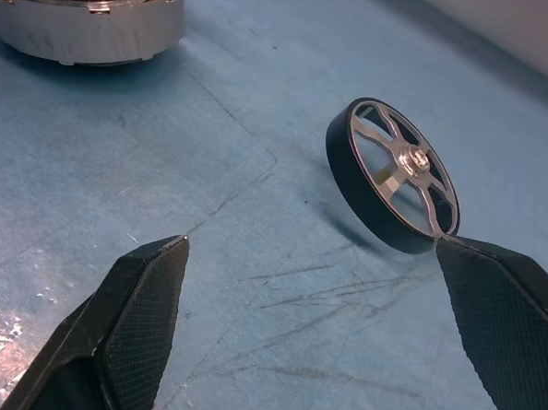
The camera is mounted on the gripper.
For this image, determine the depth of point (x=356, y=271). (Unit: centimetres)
~16.4 centimetres

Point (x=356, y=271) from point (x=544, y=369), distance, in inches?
~4.0 inches

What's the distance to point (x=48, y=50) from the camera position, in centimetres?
~16.8 centimetres

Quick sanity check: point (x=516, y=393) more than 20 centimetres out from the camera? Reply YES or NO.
NO

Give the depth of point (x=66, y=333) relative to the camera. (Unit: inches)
~2.3 inches

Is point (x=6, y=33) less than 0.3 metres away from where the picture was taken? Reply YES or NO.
YES

